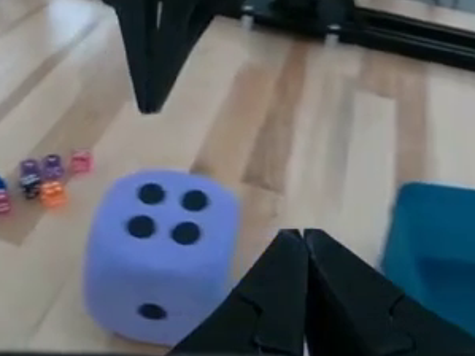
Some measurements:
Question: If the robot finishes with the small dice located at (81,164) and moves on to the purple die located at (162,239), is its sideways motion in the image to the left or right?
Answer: Right.

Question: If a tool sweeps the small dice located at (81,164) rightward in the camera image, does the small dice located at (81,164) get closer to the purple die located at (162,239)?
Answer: Yes.

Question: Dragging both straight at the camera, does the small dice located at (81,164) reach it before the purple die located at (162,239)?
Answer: No.

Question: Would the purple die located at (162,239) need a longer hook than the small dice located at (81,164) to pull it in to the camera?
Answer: No.

